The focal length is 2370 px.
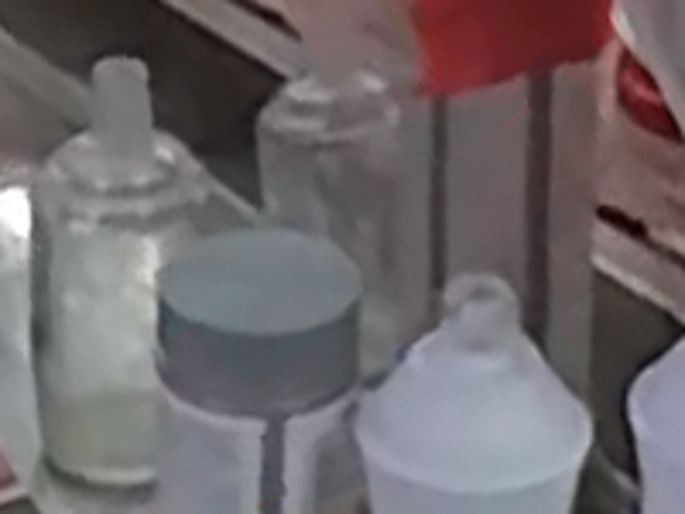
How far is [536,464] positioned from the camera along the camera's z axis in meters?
0.58

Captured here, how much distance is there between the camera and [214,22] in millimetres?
906

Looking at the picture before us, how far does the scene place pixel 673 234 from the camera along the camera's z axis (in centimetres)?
77.9

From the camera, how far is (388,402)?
22.84 inches

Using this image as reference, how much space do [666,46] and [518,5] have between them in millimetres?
69

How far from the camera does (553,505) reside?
581mm

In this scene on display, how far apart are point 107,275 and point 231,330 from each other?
109 millimetres

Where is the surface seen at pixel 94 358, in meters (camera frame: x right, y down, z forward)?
(-0.073, 0.030, 0.708)

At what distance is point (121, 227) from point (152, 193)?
0.01 meters

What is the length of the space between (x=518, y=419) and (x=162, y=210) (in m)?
0.16

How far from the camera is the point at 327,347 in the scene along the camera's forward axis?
596 millimetres

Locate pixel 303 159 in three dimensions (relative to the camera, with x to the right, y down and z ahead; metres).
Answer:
(-0.012, -0.031, 0.741)

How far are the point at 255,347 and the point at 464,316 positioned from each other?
0.06 meters

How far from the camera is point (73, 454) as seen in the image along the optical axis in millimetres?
720

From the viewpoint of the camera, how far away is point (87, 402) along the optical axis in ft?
2.34

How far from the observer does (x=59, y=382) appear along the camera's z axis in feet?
2.34

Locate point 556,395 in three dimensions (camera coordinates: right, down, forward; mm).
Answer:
(51, 33, 572)

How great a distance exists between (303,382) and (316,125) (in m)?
0.15
